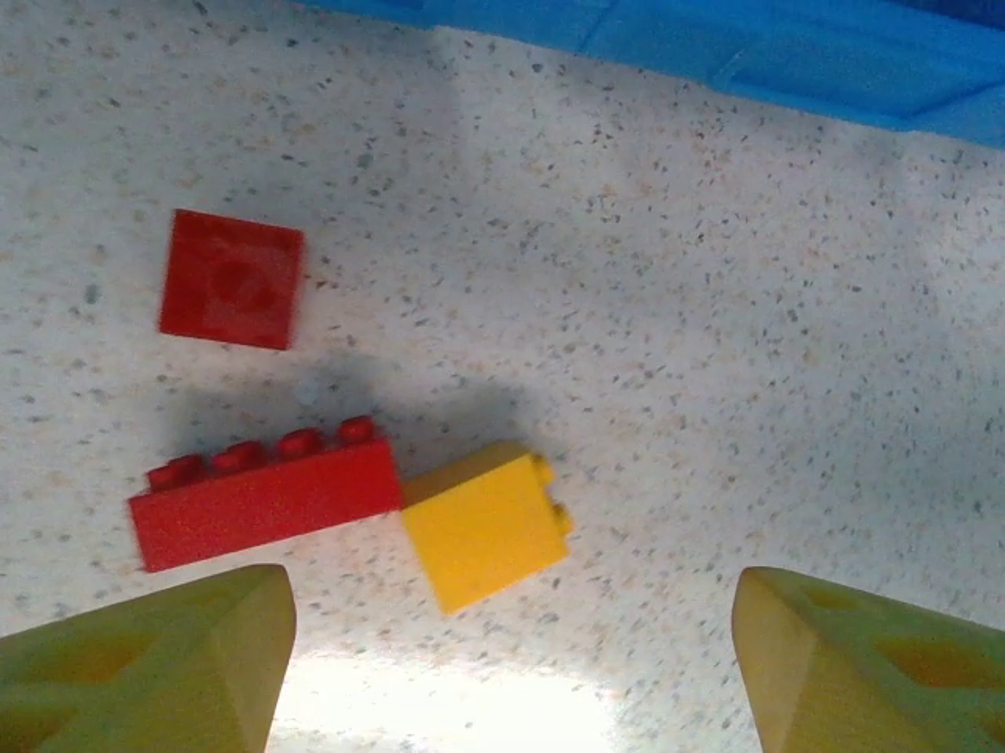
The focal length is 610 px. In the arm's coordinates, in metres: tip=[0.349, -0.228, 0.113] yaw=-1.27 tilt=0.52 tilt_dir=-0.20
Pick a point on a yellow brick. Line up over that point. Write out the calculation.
Yellow brick: pixel (484, 526)
Going straight down, the gripper lands at: (443, 500)
Offset right in the picture ≈ 0.010 m
Offset up in the picture ≈ -0.007 m
Picture right, in the arm's axes = (cos(yaw), sin(yaw)) = (cos(-1.27), sin(-1.27)) = (0.296, -0.955)
Picture up, in the arm's axes = (-sin(yaw), cos(yaw)) = (0.955, 0.296)
Move = offset right · picture right + offset up · picture up = 0.010 · (0.296, -0.955) + (-0.007) · (0.955, 0.296) = (-0.004, -0.012) m
New position = tip + move = (0.349, -0.228) + (-0.004, -0.012) = (0.345, -0.240) m
Distance to move = √((-0.004)² + (-0.012)²) = 0.013 m
Already lined up (within 0.02 m)? 0.013 < 0.02, so yes
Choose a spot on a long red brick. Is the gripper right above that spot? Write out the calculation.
Long red brick: pixel (263, 494)
Going straight down, the gripper lands at: (443, 500)
Offset right in the picture ≈ -0.045 m
Offset up in the picture ≈ 0.003 m
Picture right, in the arm's axes = (cos(yaw), sin(yaw)) = (cos(-1.27), sin(-1.27)) = (0.296, -0.955)
Picture up, in the arm's axes = (-sin(yaw), cos(yaw)) = (0.955, 0.296)
Move = offset right · picture right + offset up · picture up = -0.045 · (0.296, -0.955) + 0.003 · (0.955, 0.296) = (-0.010, 0.044) m
New position = tip + move = (0.349, -0.228) + (-0.010, 0.044) = (0.339, -0.184) m
Distance to move = √((-0.010)² + 0.044²) = 0.045 m
Lined up (within 0.02 m)? 0.045 ≥ 0.02, so no
